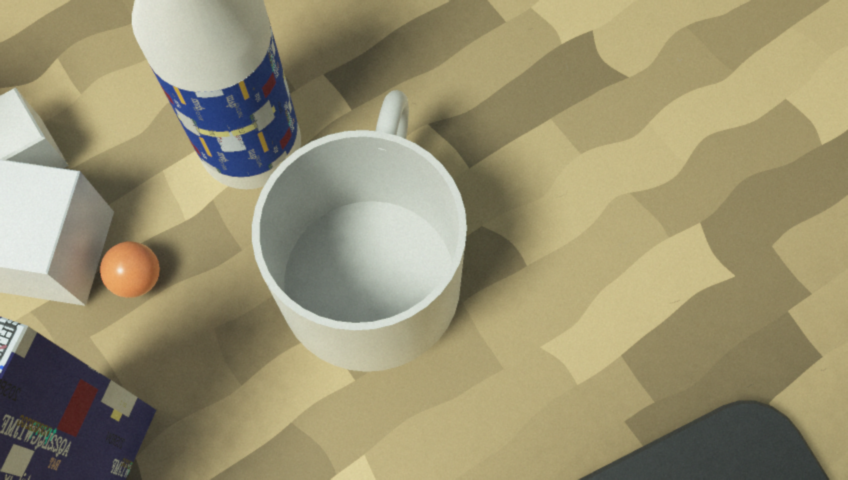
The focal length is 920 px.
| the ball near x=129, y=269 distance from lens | 0.44 m |
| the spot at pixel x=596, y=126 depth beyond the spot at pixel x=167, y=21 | 0.14 m |
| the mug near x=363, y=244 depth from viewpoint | 0.46 m |
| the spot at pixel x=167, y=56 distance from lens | 0.37 m |
